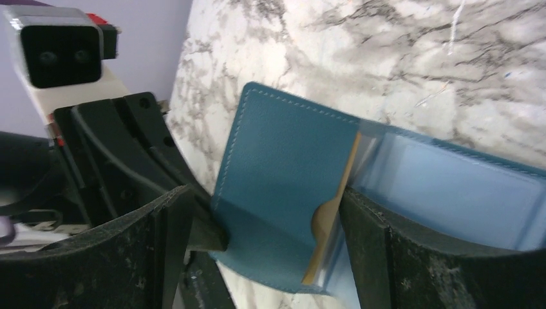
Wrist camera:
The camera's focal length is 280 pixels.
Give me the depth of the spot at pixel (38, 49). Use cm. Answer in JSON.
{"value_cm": 15.7}

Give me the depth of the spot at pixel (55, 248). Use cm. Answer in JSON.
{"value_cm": 7.2}

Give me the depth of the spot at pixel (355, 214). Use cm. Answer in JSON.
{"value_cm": 11.7}

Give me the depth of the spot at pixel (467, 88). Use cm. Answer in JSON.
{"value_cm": 13.5}

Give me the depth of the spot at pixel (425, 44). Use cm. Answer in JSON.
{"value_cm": 15.5}

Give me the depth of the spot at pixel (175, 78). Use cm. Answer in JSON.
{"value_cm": 64.6}

